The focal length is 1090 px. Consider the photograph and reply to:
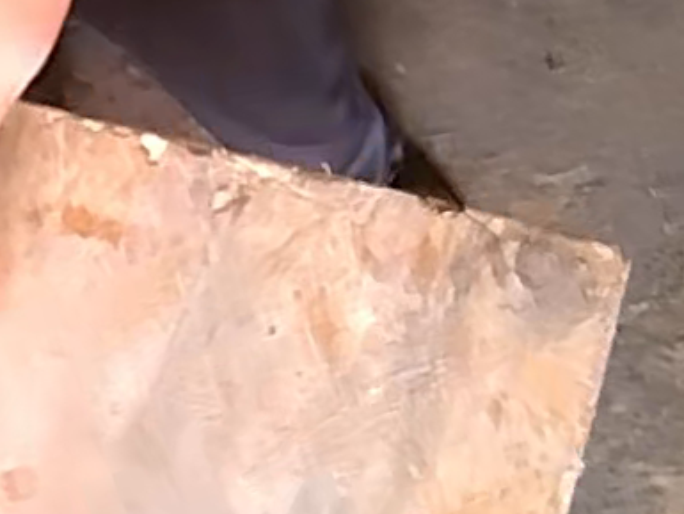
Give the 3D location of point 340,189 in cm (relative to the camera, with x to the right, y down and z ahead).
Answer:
(0.0, -2.3, 38.4)

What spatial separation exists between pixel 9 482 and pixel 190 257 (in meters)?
0.097

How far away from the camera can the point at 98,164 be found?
0.401 metres

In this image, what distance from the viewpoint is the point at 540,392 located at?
35.5 cm

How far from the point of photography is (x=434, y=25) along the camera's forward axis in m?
1.240

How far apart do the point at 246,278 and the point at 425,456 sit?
0.286 ft

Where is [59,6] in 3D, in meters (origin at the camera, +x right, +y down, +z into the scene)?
(-0.084, -0.075, 0.356)

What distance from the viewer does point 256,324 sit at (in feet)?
1.241

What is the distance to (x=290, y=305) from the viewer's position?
377 millimetres

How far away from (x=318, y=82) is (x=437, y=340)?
1.468 feet

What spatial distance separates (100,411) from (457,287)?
0.128 metres

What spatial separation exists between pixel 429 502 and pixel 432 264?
3.16 inches

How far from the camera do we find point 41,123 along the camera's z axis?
1.336 feet

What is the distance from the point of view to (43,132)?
16.00 inches

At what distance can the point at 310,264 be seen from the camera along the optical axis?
1.244ft

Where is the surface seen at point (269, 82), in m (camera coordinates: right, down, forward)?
(-0.045, -0.112, 0.737)

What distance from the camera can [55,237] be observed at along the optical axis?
398 millimetres

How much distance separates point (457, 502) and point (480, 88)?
913 millimetres
